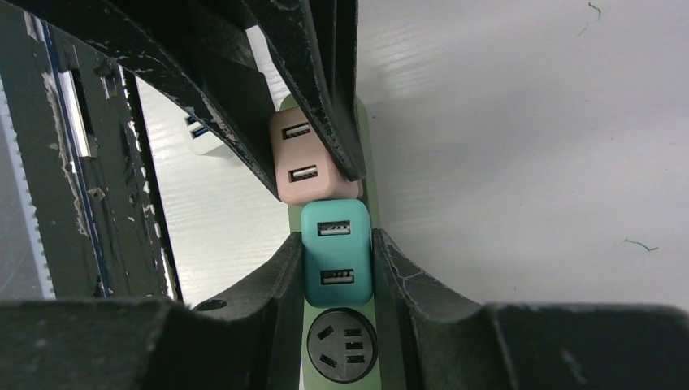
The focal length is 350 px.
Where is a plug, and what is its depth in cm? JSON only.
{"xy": [335, 219], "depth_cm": 13.0}
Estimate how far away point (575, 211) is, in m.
0.205
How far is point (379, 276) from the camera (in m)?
0.093
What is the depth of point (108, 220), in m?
0.280
